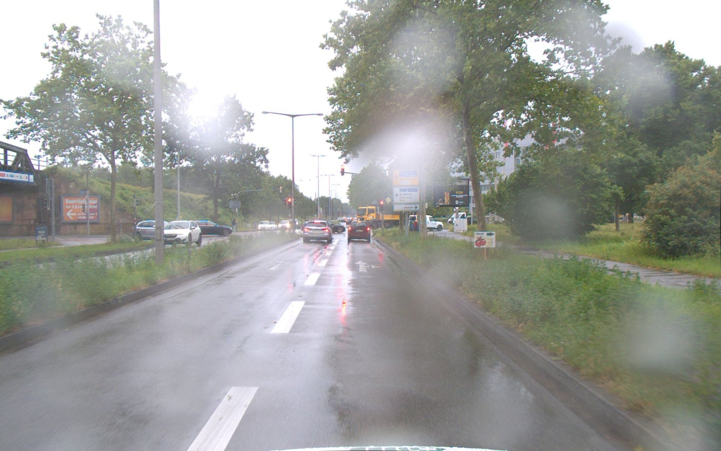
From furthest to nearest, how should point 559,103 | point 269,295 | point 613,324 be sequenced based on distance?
point 559,103, point 269,295, point 613,324

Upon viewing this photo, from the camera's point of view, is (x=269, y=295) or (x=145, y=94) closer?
(x=269, y=295)

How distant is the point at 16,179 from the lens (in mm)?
59210

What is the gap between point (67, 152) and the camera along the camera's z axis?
3483 centimetres

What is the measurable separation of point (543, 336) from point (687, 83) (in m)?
70.2

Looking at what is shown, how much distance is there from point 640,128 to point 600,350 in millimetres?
70753

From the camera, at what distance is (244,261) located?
72.8ft

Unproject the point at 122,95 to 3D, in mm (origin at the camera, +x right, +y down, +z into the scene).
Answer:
(-13019, -6455, 32445)

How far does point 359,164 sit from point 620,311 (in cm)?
3926

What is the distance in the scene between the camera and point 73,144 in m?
34.9

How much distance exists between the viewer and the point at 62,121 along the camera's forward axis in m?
33.5

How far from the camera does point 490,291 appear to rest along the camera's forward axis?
9883 millimetres

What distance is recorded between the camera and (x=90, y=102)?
3239 cm

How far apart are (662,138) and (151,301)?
229 ft

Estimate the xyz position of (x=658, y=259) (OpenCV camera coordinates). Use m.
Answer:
(9.62, 1.18, 19.97)

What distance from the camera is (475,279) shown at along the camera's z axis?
34.5ft

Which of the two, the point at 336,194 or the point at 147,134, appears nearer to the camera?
the point at 147,134

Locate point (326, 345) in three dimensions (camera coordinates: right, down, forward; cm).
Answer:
(-50, 148, 761)

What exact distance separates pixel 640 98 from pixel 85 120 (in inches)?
2345

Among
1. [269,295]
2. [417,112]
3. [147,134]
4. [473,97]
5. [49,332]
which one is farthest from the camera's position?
[147,134]

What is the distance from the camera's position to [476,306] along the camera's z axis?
10.3 metres

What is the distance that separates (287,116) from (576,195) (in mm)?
27704

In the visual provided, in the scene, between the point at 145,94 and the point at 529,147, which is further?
the point at 145,94
